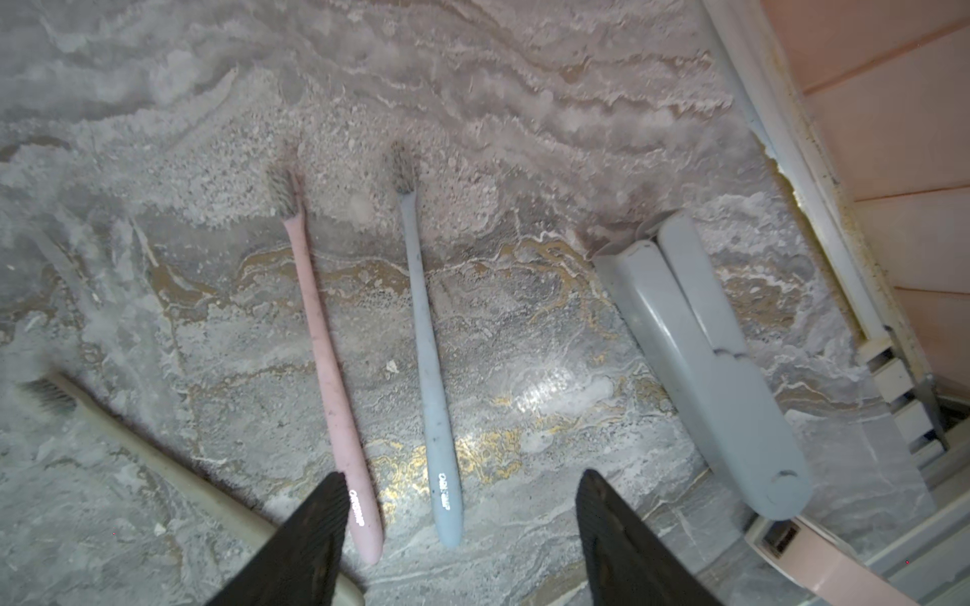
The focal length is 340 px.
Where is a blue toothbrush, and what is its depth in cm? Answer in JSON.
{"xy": [430, 356], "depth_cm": 16.4}
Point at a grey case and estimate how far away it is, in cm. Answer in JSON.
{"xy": [703, 356], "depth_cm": 15.1}
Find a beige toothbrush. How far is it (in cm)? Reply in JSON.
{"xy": [157, 461], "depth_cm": 16.3}
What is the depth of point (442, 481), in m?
0.17
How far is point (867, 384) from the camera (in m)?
0.18
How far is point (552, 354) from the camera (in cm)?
17.2
